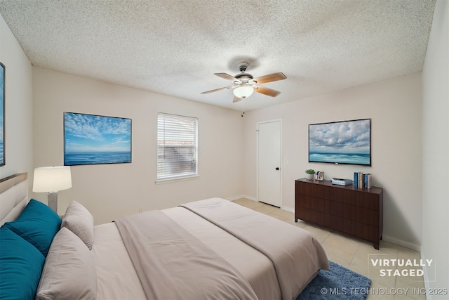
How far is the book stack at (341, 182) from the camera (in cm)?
305.2
